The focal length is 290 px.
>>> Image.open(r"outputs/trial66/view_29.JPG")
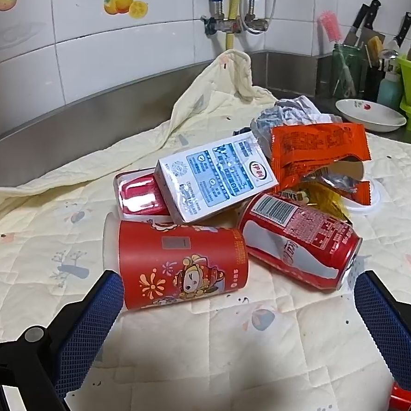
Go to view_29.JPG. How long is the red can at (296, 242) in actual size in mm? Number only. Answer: 108
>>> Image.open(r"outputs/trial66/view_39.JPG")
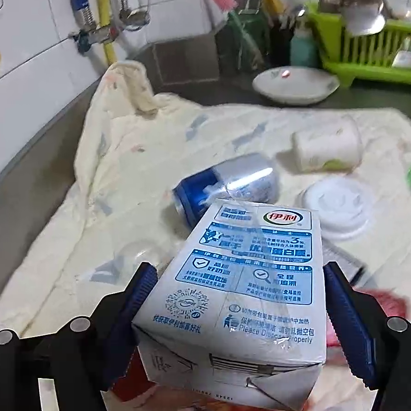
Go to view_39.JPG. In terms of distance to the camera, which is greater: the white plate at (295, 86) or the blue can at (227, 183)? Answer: white plate
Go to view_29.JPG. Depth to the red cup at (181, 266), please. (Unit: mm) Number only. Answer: 208
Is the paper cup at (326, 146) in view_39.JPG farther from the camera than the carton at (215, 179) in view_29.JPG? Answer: yes
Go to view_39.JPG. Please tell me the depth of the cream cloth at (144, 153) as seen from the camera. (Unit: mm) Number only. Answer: 458
